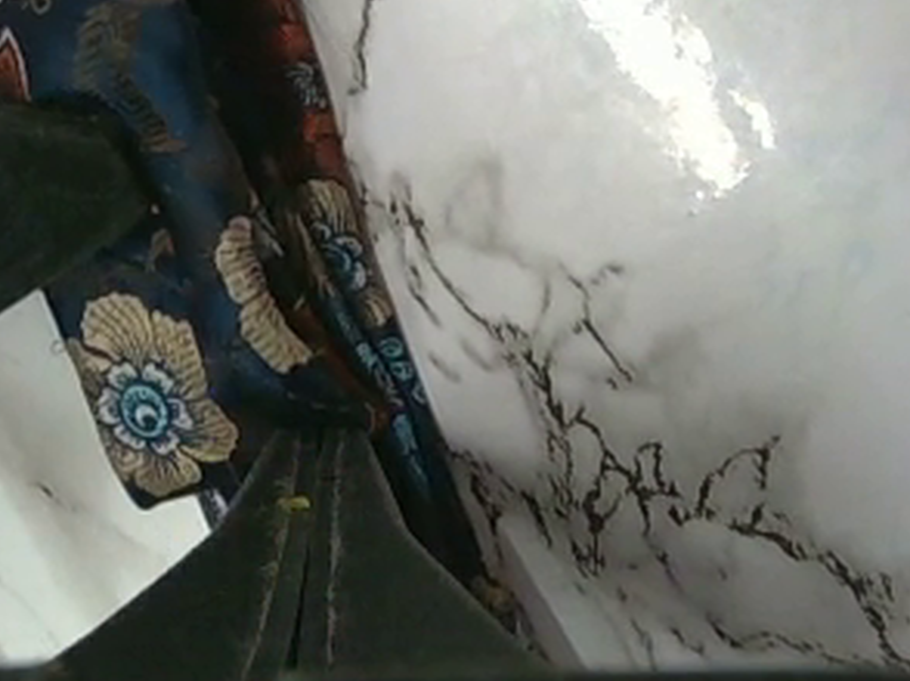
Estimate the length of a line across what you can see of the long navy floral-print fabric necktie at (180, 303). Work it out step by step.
Physical size ≈ 3.9 cm
Edges: (69, 352), (364, 223)
Size in the image = sqrt((364 - 69)^2 + (352 - 223)^2) = 322 px
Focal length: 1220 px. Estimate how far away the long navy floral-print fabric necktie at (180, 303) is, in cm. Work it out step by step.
Depth = focal length * physical size / size in the image = 1220 * 3.9 / 322 = 14.8 cm
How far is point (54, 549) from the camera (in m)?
0.20
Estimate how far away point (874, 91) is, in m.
0.11
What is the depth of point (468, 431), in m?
0.15
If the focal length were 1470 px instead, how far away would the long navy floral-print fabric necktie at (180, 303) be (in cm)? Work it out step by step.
Depth = focal length * physical size / size in the image = 1470 * 3.9 / 322 = 17.8 cm
